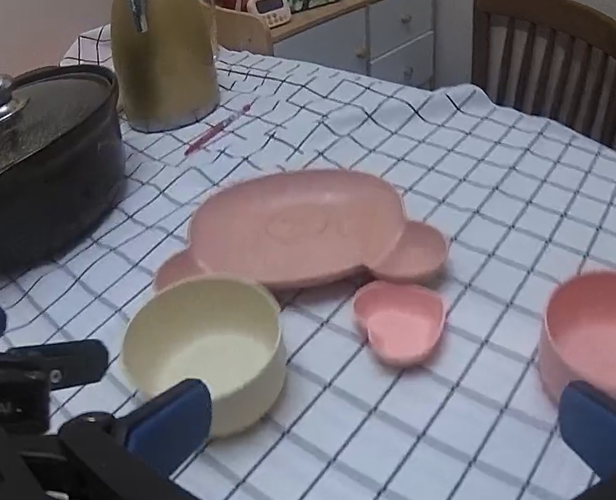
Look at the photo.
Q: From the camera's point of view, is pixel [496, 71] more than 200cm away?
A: nope
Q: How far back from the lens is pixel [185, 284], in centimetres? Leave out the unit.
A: 39.4
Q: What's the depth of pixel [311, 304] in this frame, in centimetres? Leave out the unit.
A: 44.4
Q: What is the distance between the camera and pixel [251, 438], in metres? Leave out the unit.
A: 0.354
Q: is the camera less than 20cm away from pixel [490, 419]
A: nope
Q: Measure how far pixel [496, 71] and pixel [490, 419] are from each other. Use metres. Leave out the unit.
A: 1.154
